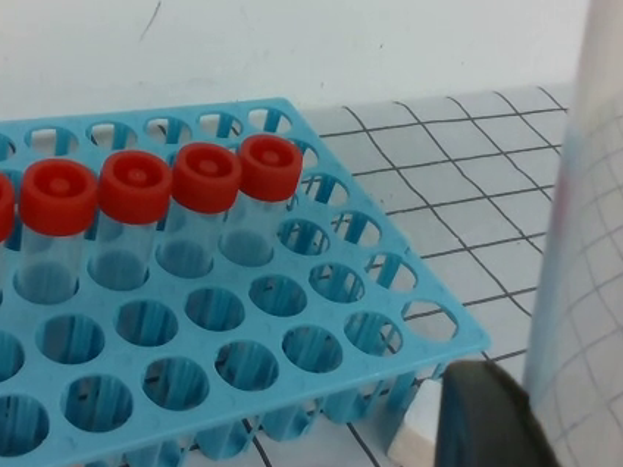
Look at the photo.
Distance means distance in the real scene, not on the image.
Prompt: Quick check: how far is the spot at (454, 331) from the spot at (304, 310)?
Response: 7.7 centimeters

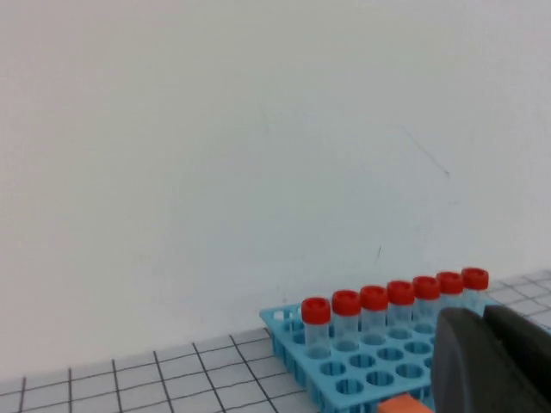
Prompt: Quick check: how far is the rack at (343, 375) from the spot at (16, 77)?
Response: 43.5 centimeters

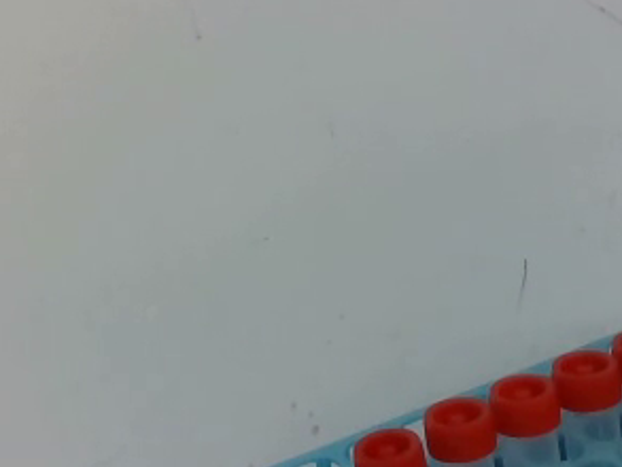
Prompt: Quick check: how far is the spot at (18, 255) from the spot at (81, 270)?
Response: 3.3 centimeters

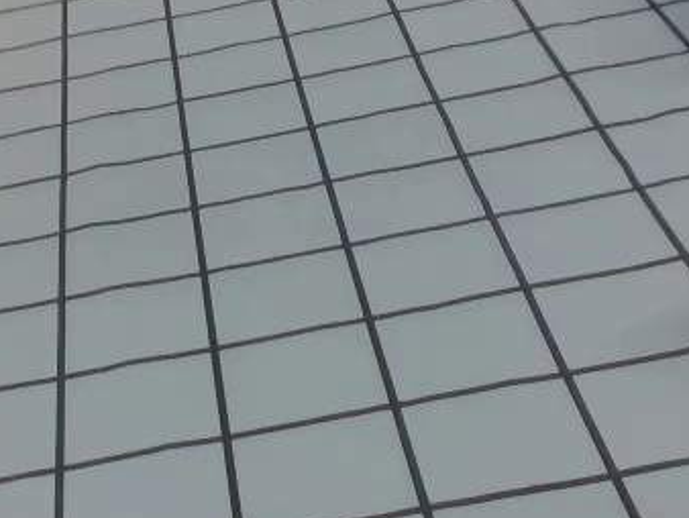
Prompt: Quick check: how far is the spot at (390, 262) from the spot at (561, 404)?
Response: 8.5 centimeters

